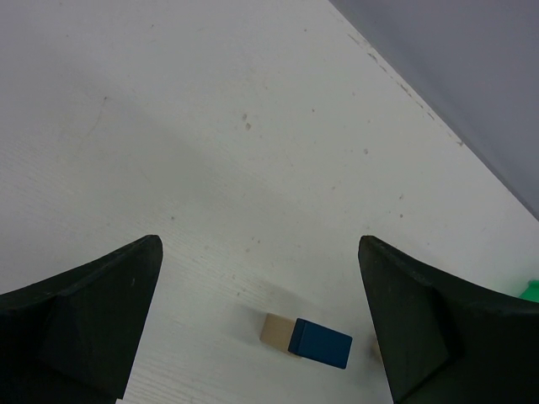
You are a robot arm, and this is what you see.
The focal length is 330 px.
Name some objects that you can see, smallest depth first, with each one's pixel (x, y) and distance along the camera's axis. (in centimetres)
- dark blue block: [313, 341]; 30.1 cm
- beige wooden block: [277, 331]; 32.9 cm

